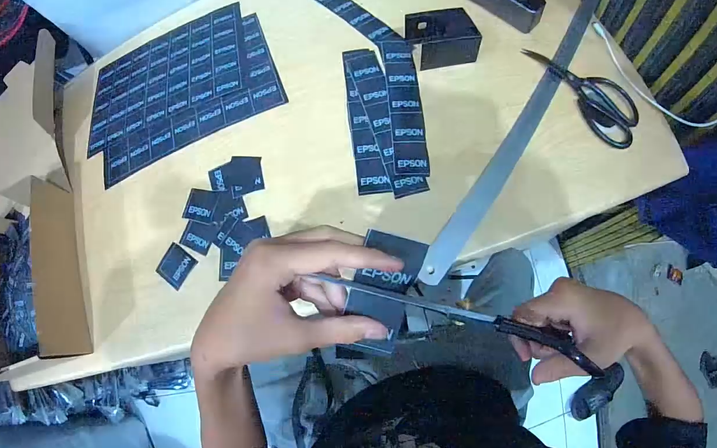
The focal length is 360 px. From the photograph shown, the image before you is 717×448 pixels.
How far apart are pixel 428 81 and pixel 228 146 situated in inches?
10.36

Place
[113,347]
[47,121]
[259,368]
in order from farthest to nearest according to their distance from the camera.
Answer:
[259,368] → [47,121] → [113,347]

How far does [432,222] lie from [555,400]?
1.06 m

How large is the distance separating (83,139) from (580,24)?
2.784 ft

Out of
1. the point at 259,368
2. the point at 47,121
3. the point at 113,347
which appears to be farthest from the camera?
the point at 259,368

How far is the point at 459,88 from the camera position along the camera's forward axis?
0.42 m

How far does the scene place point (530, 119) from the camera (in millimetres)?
397

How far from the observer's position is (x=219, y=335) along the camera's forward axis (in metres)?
0.20

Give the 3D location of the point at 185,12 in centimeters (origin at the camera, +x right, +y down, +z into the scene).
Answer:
(-29.1, -39.9, 51.2)

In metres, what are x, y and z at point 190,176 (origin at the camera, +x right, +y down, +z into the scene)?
(-0.209, -0.065, 0.416)

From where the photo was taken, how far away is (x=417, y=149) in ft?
1.31

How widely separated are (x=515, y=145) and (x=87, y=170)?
612 millimetres

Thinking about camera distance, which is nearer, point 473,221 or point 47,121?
point 473,221

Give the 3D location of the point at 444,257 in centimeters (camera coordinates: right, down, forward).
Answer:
(9.0, 3.3, 36.6)

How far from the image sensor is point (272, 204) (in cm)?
39.6

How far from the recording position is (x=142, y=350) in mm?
368

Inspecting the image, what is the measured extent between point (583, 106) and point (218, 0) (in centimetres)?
59.2

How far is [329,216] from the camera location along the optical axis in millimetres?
388

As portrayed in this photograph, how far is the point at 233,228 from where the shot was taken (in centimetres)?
39.3

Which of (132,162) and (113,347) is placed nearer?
(113,347)

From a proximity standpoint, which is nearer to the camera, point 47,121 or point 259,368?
point 47,121

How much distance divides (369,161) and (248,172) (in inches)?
5.61

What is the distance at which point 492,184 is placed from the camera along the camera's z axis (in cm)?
38.0
